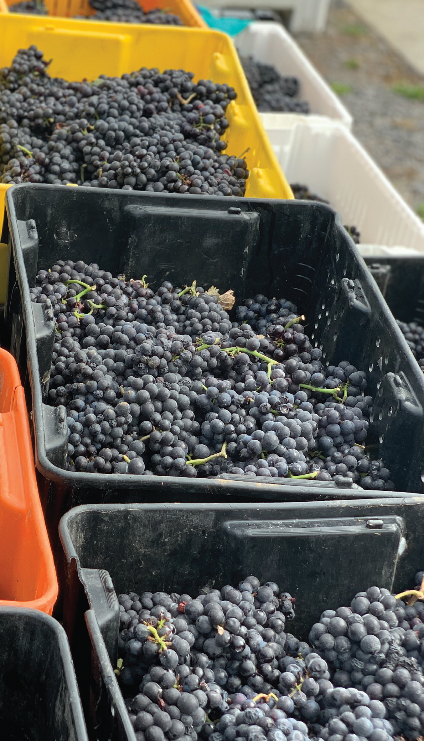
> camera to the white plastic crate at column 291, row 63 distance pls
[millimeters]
Around 2070mm.
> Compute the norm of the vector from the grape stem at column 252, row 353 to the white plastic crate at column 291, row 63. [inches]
Close to 40.1in.
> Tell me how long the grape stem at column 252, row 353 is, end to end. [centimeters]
Best guess, 8.4cm.
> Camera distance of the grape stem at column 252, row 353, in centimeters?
121.6cm.
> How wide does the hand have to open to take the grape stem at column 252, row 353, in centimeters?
I'd estimate 0.5cm.
